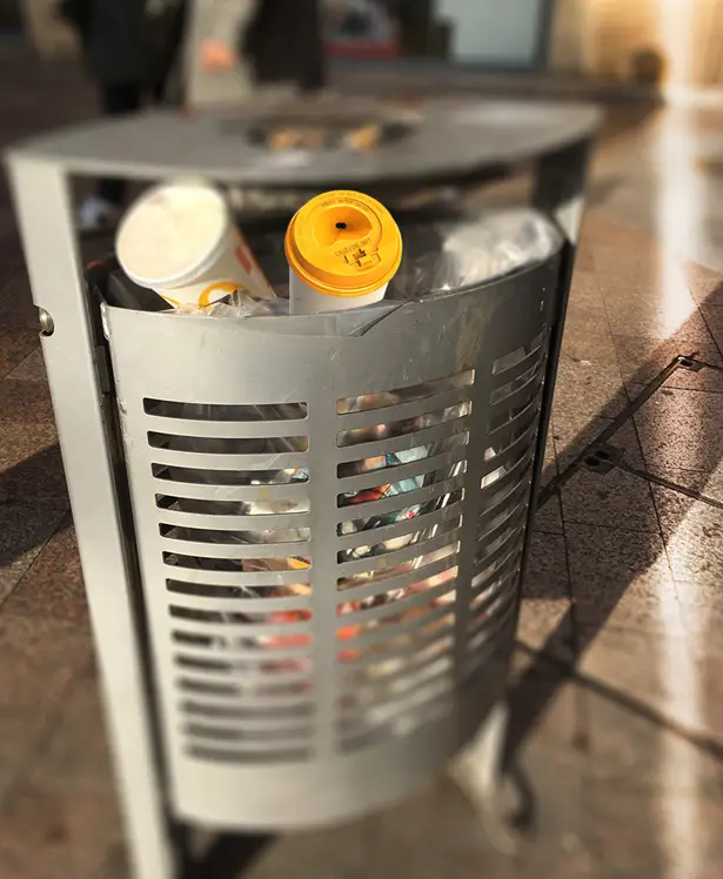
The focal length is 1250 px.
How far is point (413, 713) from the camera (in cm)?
105.0
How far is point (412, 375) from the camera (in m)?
0.926
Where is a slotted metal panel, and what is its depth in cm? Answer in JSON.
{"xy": [330, 541], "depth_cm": 97.2}
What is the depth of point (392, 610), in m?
1.013
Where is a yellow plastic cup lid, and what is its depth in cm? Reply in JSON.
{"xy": [343, 243], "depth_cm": 94.9}
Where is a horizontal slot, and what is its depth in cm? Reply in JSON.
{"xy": [225, 410], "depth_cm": 99.3}
